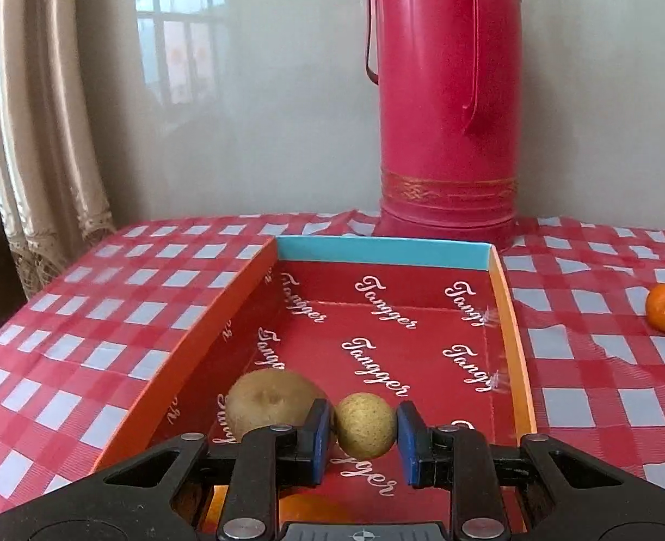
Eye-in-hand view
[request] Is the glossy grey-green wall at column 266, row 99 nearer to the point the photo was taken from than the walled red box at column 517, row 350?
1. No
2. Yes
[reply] 1
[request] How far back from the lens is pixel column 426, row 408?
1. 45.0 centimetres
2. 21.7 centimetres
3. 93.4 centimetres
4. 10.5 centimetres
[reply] 2
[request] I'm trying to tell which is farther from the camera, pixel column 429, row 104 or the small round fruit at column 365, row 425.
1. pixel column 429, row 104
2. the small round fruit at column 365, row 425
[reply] 1
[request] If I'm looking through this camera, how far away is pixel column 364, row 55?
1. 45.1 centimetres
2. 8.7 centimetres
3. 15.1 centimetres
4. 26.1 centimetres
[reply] 1
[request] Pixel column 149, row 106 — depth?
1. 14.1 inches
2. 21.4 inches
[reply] 2
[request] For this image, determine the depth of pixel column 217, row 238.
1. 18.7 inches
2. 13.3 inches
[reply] 1
